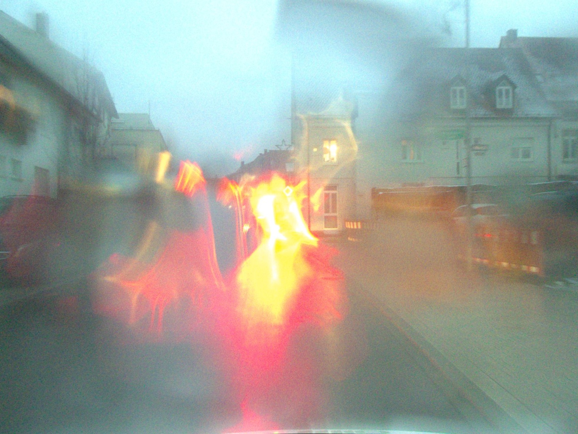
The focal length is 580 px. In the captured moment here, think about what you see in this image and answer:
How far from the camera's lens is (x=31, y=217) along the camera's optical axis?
12.8 meters

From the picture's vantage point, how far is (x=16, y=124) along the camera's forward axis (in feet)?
79.3

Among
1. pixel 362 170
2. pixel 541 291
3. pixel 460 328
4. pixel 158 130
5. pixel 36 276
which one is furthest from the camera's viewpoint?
pixel 158 130

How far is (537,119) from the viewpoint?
3514 centimetres

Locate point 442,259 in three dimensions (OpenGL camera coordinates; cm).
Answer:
(440, -115, -1656)

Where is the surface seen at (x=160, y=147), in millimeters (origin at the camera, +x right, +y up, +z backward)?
(-16056, 8252, -73741)

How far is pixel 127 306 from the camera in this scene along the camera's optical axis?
9579mm

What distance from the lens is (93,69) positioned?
1950cm

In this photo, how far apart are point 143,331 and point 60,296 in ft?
15.8

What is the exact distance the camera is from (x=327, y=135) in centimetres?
3510

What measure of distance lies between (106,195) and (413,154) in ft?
63.9

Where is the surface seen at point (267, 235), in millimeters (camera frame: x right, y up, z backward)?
(-851, -711, -23016)

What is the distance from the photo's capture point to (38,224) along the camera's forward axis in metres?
12.8

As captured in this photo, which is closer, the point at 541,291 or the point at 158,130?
the point at 541,291

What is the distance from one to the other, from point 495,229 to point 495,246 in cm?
39

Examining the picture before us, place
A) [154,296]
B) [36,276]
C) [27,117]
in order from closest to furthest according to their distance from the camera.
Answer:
[154,296] → [36,276] → [27,117]

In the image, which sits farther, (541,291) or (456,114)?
(456,114)

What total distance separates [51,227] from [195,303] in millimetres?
5259

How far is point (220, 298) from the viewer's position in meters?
10.3

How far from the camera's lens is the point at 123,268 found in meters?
22.5

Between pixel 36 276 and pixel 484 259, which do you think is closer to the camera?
pixel 36 276

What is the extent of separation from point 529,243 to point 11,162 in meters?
19.8

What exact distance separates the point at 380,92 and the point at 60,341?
98.0ft
